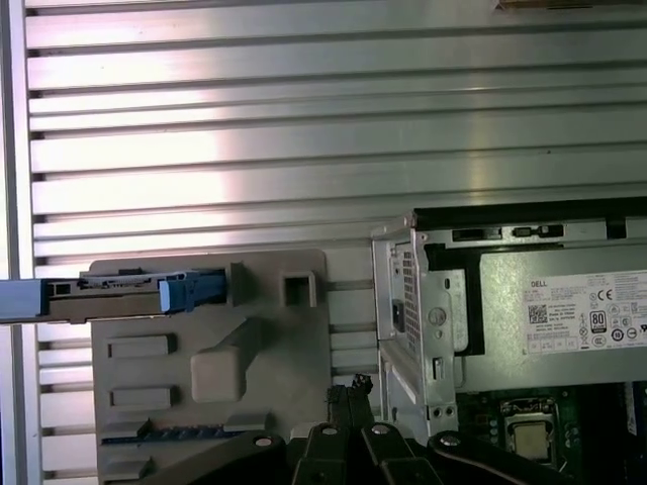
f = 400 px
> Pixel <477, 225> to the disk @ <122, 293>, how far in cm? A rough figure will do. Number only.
20
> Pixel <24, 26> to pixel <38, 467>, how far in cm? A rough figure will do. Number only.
42
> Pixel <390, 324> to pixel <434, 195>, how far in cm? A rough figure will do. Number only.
13
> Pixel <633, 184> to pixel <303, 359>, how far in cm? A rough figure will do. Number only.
36
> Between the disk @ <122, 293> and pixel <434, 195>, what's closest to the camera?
disk @ <122, 293>
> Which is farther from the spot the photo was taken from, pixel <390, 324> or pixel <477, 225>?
pixel <390, 324>
